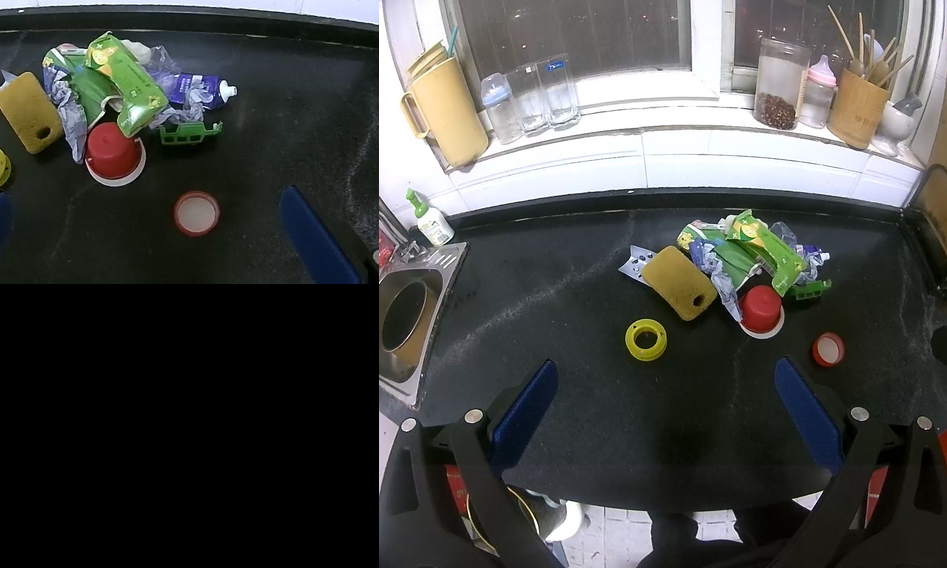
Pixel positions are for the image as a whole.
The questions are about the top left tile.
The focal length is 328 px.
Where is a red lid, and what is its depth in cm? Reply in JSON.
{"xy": [197, 213], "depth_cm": 35.4}
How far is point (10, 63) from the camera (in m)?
0.518
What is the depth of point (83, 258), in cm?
33.6
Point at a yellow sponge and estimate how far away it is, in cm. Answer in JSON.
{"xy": [32, 113], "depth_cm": 40.8}
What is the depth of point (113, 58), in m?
0.387
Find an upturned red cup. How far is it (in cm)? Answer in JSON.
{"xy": [115, 157], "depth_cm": 36.5}
